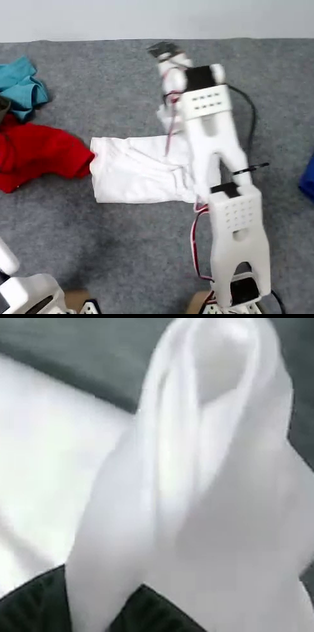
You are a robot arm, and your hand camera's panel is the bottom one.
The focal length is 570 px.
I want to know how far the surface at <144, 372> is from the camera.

18.9 centimeters

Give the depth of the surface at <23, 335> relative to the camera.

18.3 centimeters

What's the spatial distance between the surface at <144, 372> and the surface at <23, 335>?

4.1 centimeters

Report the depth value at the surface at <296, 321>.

19.0 centimeters

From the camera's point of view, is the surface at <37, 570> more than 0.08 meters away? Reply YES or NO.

YES

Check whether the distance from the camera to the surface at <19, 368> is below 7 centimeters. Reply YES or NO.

NO

